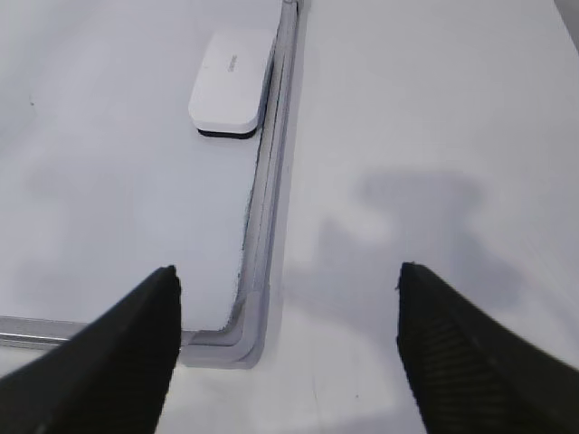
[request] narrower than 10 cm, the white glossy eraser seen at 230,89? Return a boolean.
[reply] true
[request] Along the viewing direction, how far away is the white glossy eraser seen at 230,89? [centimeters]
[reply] 39.5
